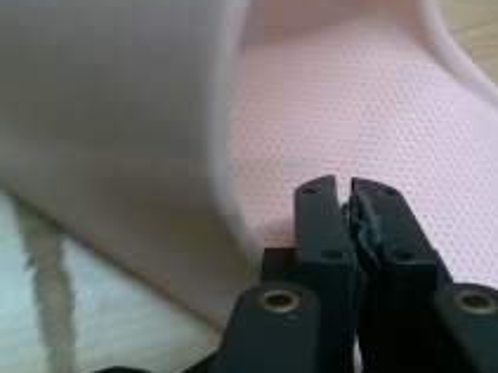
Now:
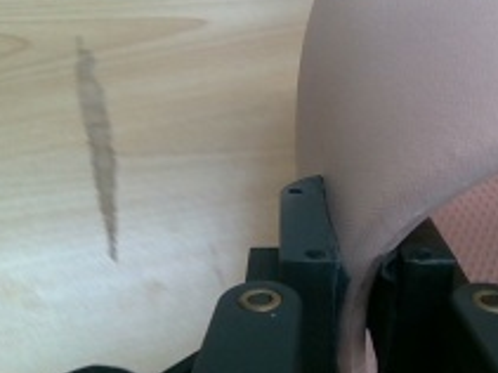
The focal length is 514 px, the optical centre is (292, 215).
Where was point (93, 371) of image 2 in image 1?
on the gripper
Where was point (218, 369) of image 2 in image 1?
on the gripper
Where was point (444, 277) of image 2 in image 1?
on the gripper
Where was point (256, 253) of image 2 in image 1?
on the gripper
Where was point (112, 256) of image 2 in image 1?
out of view
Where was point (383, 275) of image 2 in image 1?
on the gripper
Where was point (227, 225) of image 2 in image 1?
out of view
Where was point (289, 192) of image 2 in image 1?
on the gripper
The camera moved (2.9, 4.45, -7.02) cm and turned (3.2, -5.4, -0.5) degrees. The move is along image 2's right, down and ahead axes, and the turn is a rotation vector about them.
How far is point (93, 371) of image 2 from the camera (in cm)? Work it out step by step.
Match in image 1: it moves with the camera, so can't triangulate
Estimated depth ≈ 6.4 cm
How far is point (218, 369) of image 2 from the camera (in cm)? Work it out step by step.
Match in image 1: it moves with the camera, so can't triangulate
Estimated depth ≈ 6.2 cm
